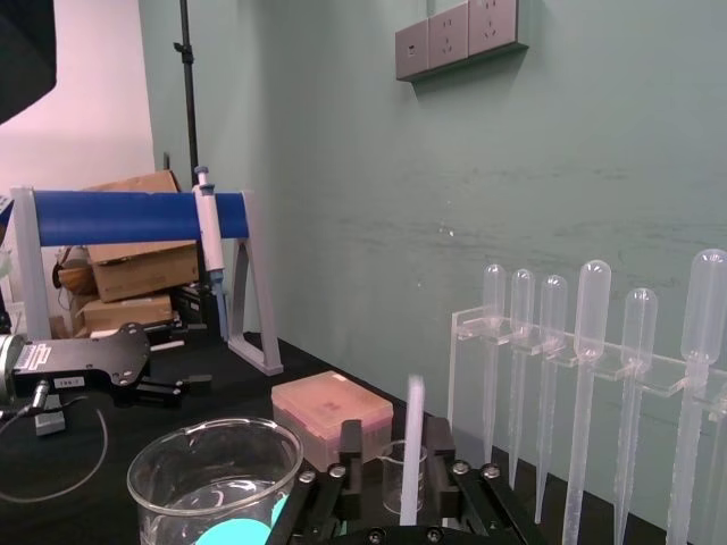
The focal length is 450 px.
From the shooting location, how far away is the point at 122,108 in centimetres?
223.7

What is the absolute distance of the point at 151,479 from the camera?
25.3 cm

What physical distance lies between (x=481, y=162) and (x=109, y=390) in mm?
636

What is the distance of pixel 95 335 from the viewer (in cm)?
156.6

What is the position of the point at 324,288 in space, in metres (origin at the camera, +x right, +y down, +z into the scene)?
(-0.117, 0.025, 1.198)

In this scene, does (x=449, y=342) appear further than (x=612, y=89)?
Yes

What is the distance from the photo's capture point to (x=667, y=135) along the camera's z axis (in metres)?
0.544

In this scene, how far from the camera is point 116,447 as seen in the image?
0.471 metres

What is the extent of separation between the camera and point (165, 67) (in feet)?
6.728

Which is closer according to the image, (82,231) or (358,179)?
(82,231)

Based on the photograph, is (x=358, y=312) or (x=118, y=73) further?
(x=118, y=73)

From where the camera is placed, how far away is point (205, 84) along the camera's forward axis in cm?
167.1

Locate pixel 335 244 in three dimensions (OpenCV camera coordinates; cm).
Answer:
(-8.2, -8.9, 113.3)

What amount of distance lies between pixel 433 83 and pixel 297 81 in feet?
1.634

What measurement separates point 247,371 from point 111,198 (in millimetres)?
304

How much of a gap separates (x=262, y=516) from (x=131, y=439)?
0.340 meters

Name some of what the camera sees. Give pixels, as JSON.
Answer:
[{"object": "stirring rod", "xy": [411, 444]}]

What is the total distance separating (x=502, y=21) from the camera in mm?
655
